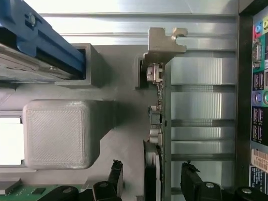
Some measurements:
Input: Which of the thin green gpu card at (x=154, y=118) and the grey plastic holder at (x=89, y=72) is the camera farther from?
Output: grey plastic holder
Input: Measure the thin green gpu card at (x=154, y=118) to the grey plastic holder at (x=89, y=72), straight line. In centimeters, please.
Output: 7.5
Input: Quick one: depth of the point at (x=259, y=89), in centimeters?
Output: 18.9
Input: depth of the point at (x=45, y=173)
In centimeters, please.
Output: 22.0
